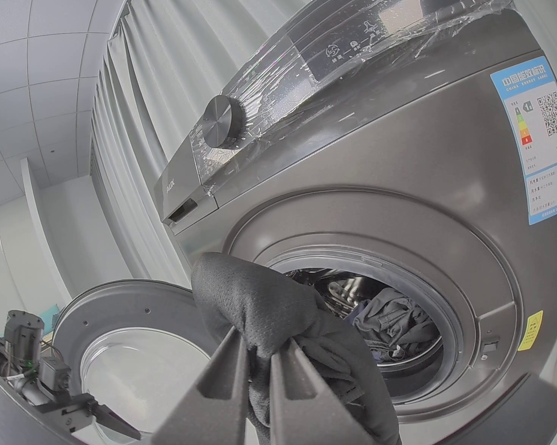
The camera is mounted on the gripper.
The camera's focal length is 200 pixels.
(1) From the point at (x=383, y=355), how far is the point at (x=412, y=264) in centimeters?
Solution: Approximately 30.6 centimeters.
(2) What's the range from the camera to the point at (x=383, y=355) in centimeters?
Solution: Approximately 33.9 centimeters.
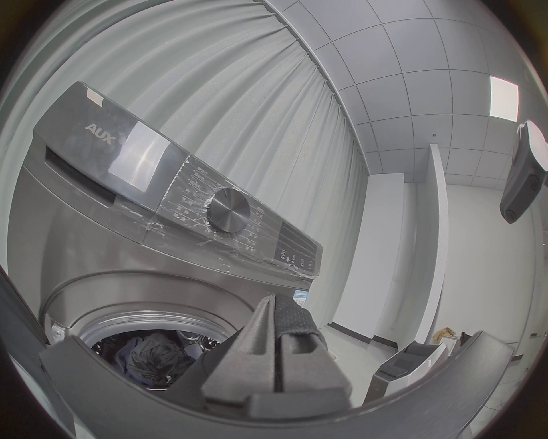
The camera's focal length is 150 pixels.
(3) From the point at (x=337, y=200), how far is the point at (x=336, y=257) in centimeters?
Solution: Approximately 67.2 centimeters.
(4) What's the range from the camera to the point at (x=272, y=273) in centimeters?
Solution: Approximately 26.9 centimeters.
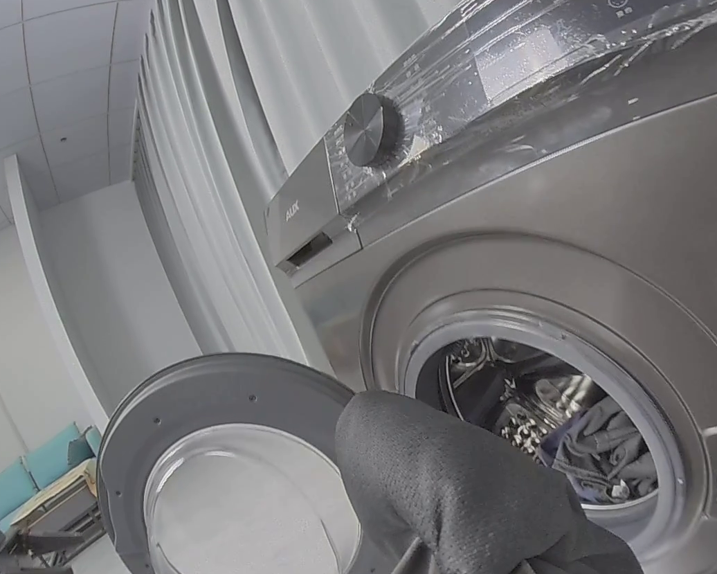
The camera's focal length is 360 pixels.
(5) From the dark cloth at (x=441, y=480), how far is the point at (x=702, y=75) in centimeters?
Solution: Approximately 21.0 centimeters.
(6) What's the range from the camera to the point at (x=650, y=225) in centimeters?
Solution: Approximately 15.6 centimeters.
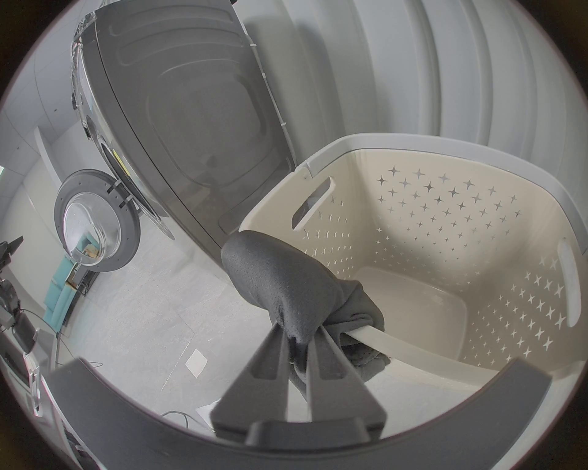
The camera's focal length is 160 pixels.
(7) From the point at (x=426, y=213), how far is the basket at (x=428, y=143) in centimeters?
Solution: Approximately 12.2 centimeters.
(8) What's the range from the camera to the basket at (x=428, y=143) in centimeters?
Solution: Approximately 16.7 centimeters.
